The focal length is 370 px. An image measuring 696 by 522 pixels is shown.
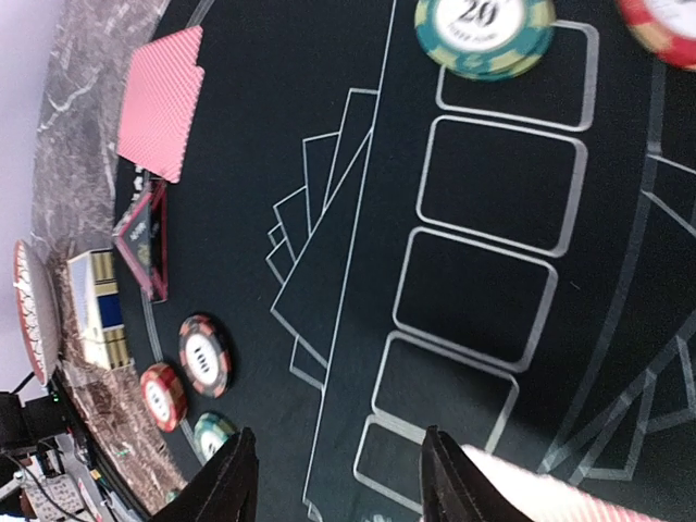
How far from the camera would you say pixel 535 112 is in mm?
89

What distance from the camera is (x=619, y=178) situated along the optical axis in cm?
7.8

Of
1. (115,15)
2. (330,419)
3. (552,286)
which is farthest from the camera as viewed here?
(115,15)

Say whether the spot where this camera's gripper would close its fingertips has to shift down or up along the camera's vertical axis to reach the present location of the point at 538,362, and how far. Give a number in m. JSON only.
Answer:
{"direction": "up", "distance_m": 0.022}

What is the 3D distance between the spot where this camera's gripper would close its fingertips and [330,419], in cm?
4.9

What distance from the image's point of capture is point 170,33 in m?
0.181

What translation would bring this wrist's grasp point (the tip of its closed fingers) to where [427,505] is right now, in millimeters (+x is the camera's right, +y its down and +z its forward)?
(25, 16, -7)

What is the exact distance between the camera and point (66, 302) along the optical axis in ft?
1.135

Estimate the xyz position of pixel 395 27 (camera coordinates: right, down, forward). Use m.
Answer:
(0.019, -0.079, 0.108)

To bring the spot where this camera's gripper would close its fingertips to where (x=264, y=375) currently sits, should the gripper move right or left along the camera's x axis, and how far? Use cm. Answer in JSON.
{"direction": "left", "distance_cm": 3.3}

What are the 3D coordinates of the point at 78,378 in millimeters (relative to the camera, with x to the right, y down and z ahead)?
(-316, 143, 364)

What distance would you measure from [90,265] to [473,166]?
0.850 ft

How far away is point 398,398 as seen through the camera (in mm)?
123

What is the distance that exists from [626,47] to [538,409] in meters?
0.109

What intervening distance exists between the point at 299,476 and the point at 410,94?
0.168 meters

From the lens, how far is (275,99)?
14.0 cm

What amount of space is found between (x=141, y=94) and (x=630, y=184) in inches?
9.97

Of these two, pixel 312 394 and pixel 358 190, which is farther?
pixel 312 394

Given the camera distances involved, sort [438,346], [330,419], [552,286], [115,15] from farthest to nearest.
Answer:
[115,15] → [330,419] → [438,346] → [552,286]

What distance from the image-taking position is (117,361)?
0.241 meters

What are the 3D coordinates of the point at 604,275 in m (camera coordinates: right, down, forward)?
(0.072, 0.004, 0.083)

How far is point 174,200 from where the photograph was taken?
0.186 m

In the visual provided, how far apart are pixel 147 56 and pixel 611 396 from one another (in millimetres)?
290

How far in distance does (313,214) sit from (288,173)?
0.020 metres

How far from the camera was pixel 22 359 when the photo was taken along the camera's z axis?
518 millimetres

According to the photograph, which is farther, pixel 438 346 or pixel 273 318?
pixel 273 318
